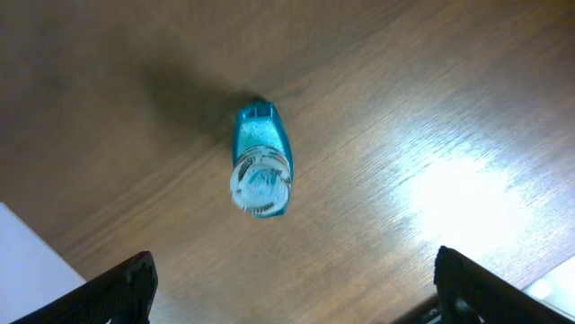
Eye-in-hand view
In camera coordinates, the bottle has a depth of 14.5 cm.
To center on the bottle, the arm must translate left.
